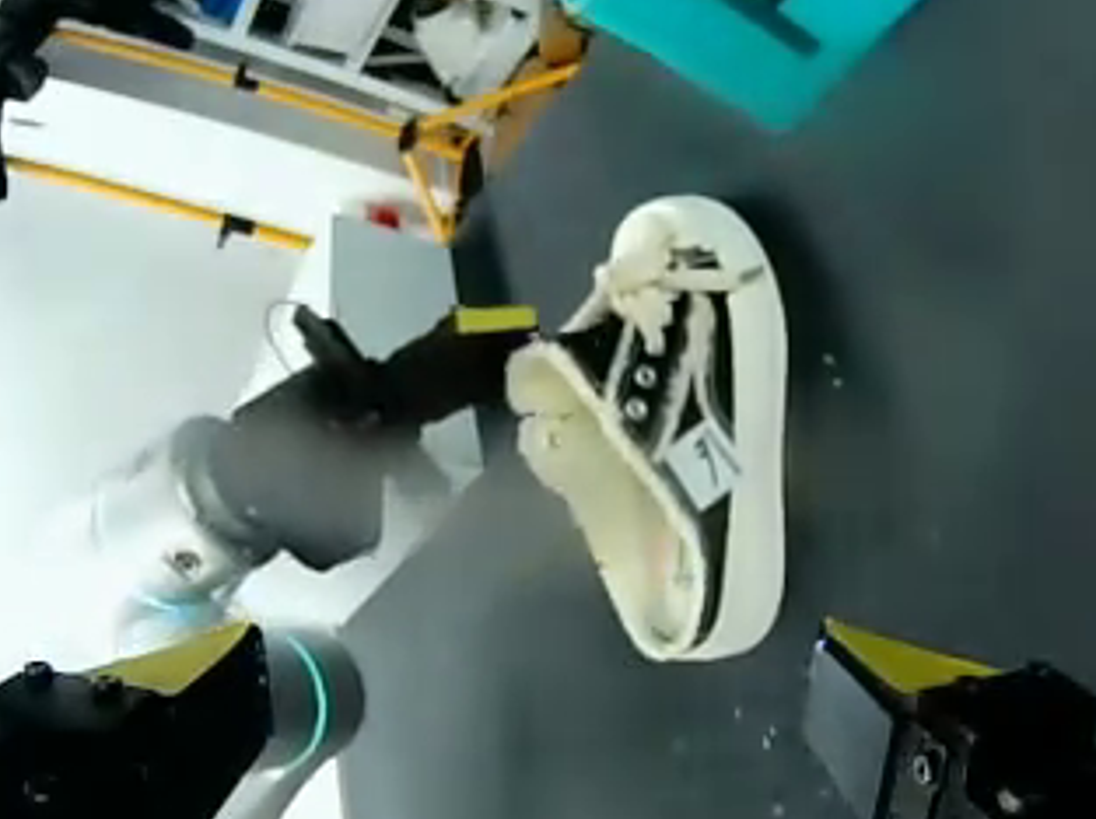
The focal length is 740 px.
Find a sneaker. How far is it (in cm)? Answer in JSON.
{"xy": [653, 407], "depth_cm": 34.7}
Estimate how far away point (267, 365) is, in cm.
88.5
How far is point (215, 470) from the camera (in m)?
0.371
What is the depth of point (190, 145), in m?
2.152
